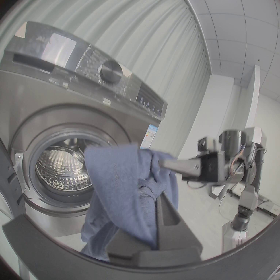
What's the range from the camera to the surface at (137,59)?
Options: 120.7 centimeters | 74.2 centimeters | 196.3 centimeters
74.2 centimeters
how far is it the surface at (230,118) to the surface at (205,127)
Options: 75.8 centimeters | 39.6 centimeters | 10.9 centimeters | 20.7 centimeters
75.8 centimeters
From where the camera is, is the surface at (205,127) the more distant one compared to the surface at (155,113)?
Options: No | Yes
Yes
